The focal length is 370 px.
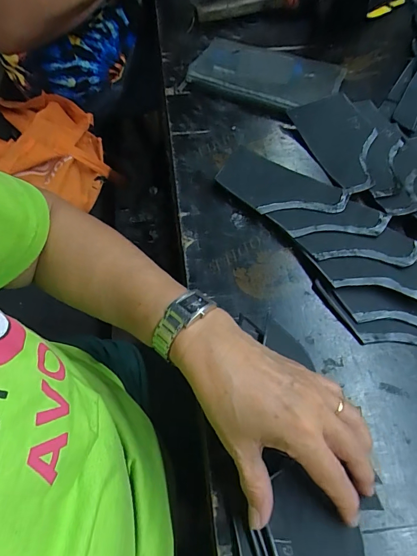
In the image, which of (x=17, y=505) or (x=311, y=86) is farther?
(x=311, y=86)

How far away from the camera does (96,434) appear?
0.241m

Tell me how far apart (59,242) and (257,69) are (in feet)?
1.270

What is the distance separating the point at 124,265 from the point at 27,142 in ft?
1.722

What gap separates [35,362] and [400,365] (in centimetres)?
30.0

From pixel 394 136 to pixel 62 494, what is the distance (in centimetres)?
48.5

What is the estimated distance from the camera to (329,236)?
382 mm

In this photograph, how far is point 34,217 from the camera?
0.942 feet

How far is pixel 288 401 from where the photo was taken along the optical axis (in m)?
0.236

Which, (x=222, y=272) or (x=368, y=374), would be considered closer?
(x=368, y=374)

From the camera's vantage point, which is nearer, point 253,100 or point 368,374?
point 368,374

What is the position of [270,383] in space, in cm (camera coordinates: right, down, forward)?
(4.1, 7.0, 24.2)

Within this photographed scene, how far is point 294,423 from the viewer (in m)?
0.231

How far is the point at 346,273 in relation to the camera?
358 mm

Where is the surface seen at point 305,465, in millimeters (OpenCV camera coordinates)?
(62, 121, 235)

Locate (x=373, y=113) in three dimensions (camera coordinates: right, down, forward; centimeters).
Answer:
(20.6, -20.5, 45.7)

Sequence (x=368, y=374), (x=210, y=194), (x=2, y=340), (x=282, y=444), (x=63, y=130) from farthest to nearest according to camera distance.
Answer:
(x=63, y=130) → (x=210, y=194) → (x=368, y=374) → (x=282, y=444) → (x=2, y=340)

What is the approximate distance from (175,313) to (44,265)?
13.8 centimetres

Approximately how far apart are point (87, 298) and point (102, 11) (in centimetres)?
65.6

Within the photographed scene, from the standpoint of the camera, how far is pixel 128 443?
311mm

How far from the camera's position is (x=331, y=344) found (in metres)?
0.340

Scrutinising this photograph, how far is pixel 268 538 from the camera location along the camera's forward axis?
252 millimetres

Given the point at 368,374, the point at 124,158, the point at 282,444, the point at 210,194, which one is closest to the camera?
the point at 282,444
